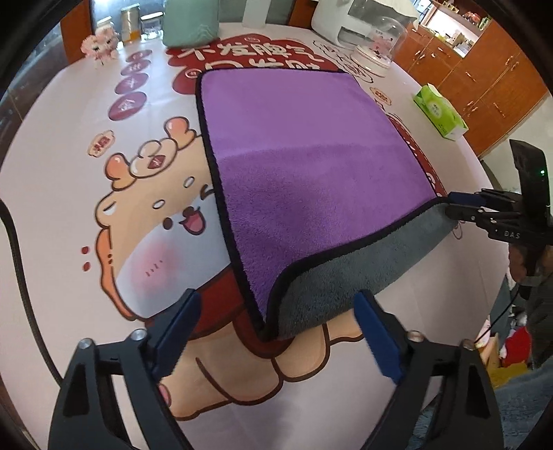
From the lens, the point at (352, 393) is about 0.136 meters away.
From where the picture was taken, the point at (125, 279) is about 0.130 meters away.
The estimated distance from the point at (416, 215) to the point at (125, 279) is 0.288 meters.
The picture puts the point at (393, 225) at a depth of 0.194 meters.
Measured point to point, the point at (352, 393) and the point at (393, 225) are 0.165 meters apart.
